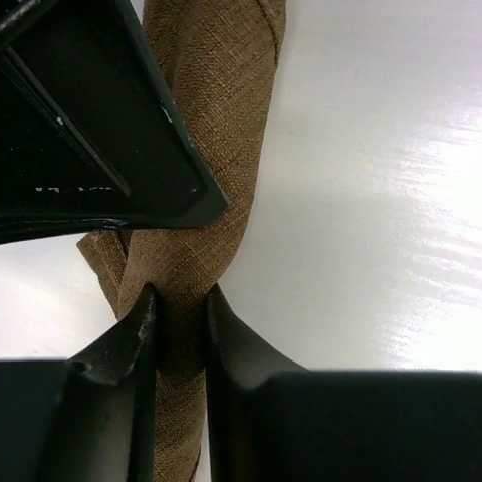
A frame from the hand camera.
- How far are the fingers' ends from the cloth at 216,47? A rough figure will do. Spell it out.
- Eight centimetres.
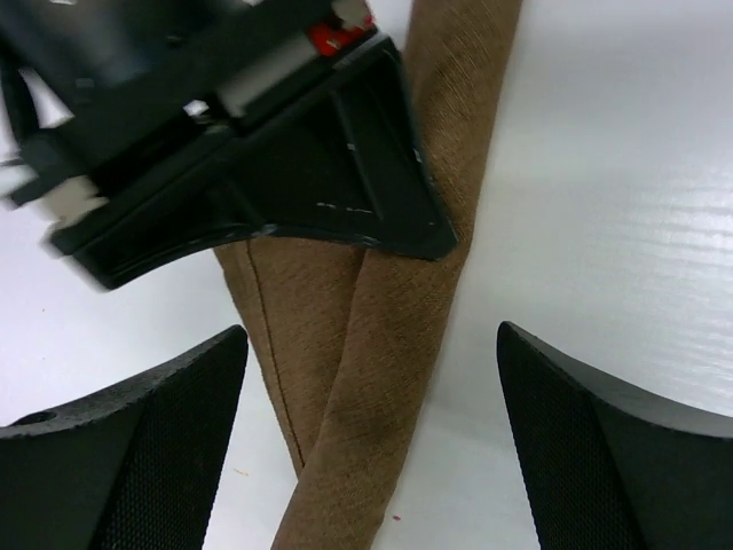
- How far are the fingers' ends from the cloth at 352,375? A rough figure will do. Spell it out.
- Four centimetres.
